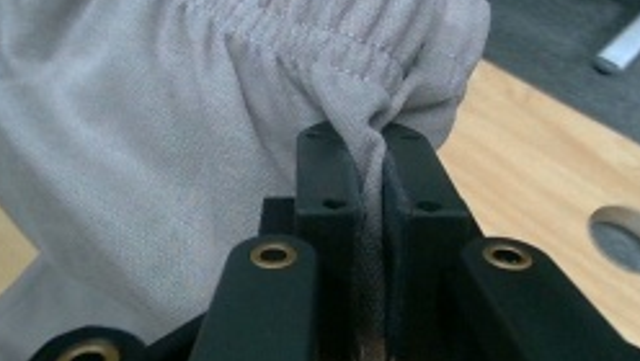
How far away from the viewer does the spot at pixel (385,166) sit (m)? Round it. -> Around 0.09 m.
Looking at this photo, what's the depth of the spot at pixel (378,235) (m)? Round it. -> Close to 0.09 m.
Distance of the spot at pixel (409,287) from the lens (m)? Round it. -> Around 0.08 m.
Depth reading at the spot at pixel (571,212) (m)? Round it. -> It's 0.36 m away.
the depth at the spot at pixel (579,37) (m)? Round it. -> About 1.60 m.
Which sits closer to the camera, the spot at pixel (633,287) or the spot at pixel (512,161), in this frame? -> It's the spot at pixel (633,287).
What's the 3D distance the spot at pixel (633,287) to the spot at pixel (579,37) (m)? Round it. -> Somewhere around 1.47 m.
The spot at pixel (385,166) to the spot at pixel (409,287), how far (m)? Round it. -> They're about 0.02 m apart.
